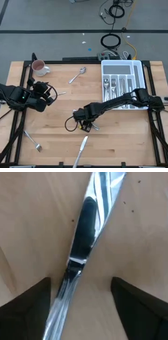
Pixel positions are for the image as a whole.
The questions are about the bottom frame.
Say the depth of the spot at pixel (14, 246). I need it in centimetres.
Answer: About 7.9 cm from the camera.
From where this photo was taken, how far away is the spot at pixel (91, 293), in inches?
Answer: Close to 3.5 in.
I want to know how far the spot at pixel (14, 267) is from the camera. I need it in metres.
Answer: Looks like 0.082 m.
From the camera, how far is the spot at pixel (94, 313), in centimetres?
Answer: It's 9.4 cm away.
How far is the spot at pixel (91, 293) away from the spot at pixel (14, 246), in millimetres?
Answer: About 52 mm, straight-line.
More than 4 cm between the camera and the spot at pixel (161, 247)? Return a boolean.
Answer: true
